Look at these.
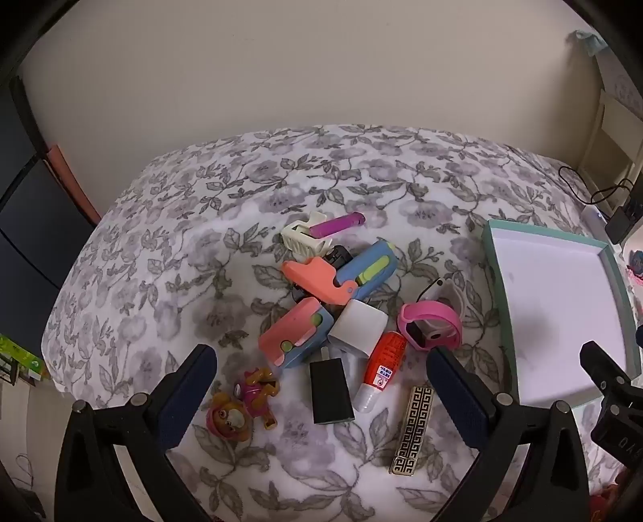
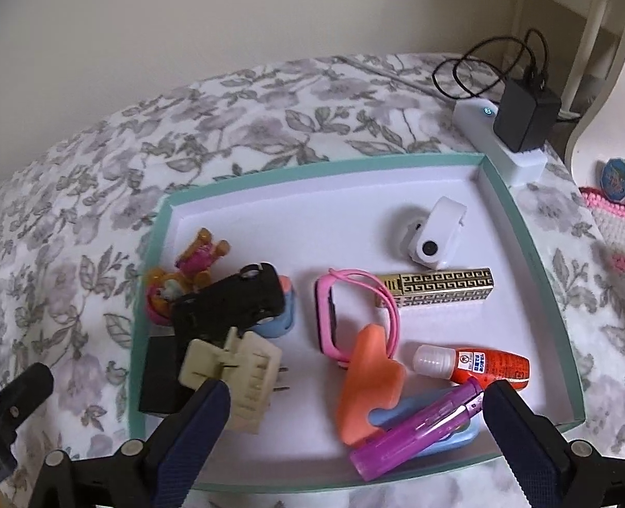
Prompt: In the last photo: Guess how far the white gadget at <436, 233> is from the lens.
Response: 18.8 cm

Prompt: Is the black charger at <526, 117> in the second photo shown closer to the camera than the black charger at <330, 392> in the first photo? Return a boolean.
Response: false

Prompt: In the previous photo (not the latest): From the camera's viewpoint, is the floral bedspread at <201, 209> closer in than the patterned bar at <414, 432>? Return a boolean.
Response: false

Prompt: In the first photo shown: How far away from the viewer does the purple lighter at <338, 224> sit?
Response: 28.4 cm

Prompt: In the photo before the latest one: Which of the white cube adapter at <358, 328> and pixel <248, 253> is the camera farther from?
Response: pixel <248, 253>

